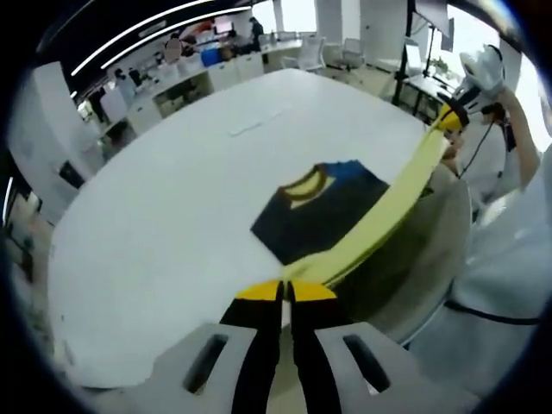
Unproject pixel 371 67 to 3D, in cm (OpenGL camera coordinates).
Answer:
(244.1, 375.7, -360.7)

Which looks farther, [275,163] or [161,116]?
[161,116]

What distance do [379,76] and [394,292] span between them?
4.72 m

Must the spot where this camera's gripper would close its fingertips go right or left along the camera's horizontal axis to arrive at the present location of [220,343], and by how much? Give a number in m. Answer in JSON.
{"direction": "left", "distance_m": 0.023}

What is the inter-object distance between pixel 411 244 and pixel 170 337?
0.57 metres

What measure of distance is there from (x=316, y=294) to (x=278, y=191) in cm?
37.0

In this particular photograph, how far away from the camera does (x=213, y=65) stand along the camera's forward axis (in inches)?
66.90

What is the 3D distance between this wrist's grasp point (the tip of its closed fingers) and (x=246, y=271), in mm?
246

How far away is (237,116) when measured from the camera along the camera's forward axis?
70.3cm

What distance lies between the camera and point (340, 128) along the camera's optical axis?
586 millimetres

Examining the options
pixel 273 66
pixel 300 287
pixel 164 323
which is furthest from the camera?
pixel 273 66

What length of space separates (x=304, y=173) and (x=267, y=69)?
3.50m

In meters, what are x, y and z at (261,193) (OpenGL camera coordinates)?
(-0.054, 0.023, -0.452)

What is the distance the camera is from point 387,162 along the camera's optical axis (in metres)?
0.47

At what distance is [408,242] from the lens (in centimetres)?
33.1

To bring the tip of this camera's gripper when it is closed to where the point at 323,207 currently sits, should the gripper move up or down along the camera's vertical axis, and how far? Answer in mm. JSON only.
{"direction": "up", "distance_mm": 41}

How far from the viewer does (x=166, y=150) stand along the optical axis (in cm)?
63.7

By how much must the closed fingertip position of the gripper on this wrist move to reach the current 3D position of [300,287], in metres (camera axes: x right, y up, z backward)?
(0.012, 0.004, 0.031)

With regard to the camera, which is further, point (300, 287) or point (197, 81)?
point (197, 81)

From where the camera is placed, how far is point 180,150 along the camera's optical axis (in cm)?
61.7

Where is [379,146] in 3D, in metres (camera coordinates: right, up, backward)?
(0.316, 0.186, -0.520)

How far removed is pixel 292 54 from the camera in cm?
234.6

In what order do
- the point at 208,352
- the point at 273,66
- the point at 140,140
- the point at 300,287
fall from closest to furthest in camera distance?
the point at 208,352 < the point at 300,287 < the point at 140,140 < the point at 273,66

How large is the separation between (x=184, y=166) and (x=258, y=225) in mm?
371

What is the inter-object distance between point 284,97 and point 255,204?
2.008ft

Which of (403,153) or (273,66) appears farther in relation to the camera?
(273,66)

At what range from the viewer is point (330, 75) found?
2.99 meters
